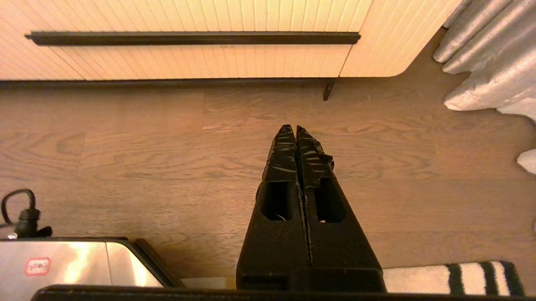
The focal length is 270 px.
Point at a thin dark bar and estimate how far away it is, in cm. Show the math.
Position in the image: (43, 38)
Opposite edges: (28, 38), (359, 38)
Size in the image = 359 − 28 = 331 px
True size ≈ 60.7 cm
Distance = focal length × true size / size in the image = 270 × 60.7 / 331 = 49.5 cm
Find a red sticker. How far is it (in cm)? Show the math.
Position in the image: (38, 264)
Opposite edges: (26, 266), (50, 266)
Size in the image = 50 − 26 = 24 px
True size ≈ 3.7 cm
Distance = focal length × true size / size in the image = 270 × 3.7 / 24 = 41.6 cm
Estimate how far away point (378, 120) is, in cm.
73.8
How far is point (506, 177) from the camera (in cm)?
68.8
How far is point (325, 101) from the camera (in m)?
0.76
